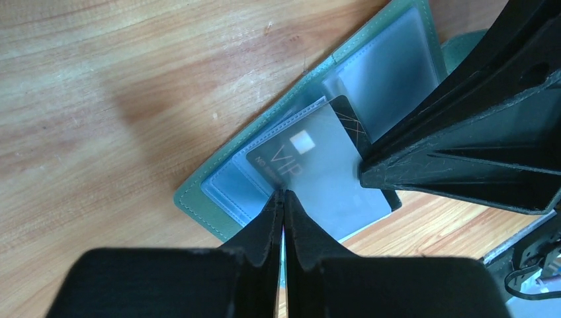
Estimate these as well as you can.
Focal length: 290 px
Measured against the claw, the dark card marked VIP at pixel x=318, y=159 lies right.
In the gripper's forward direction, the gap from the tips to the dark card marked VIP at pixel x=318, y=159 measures 11 millimetres.
